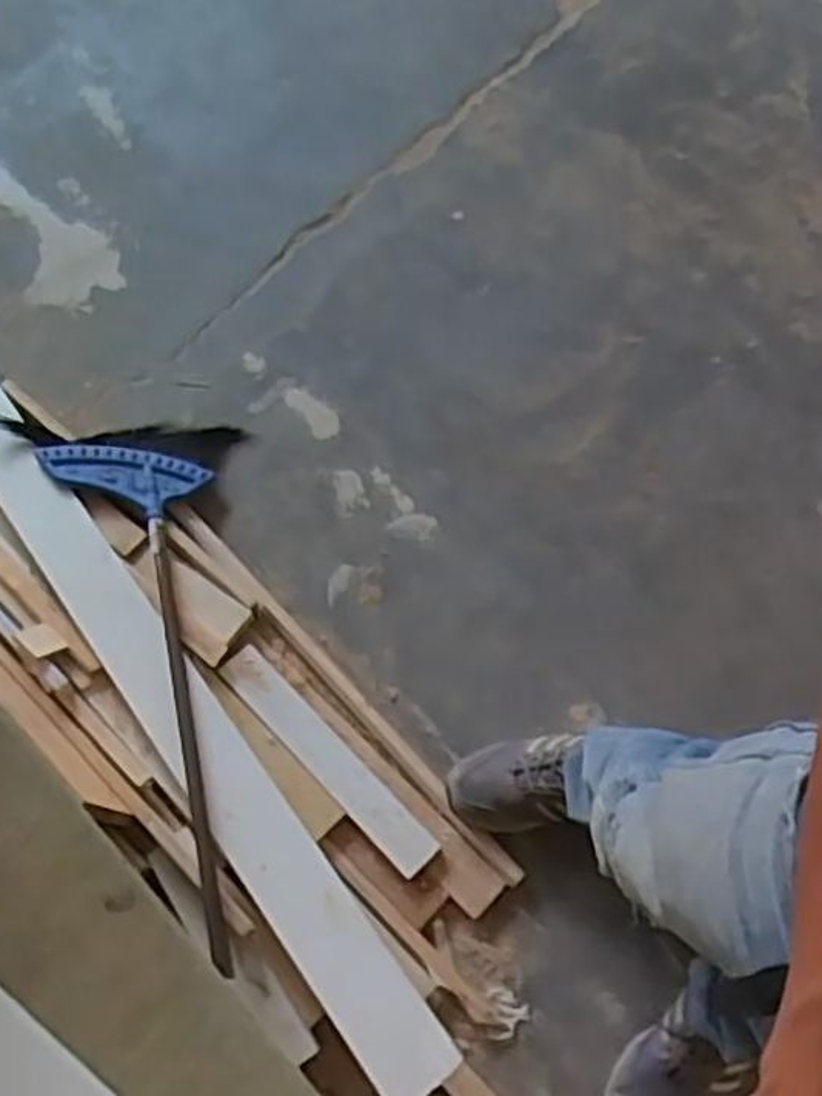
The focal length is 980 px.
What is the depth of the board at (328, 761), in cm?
126.0
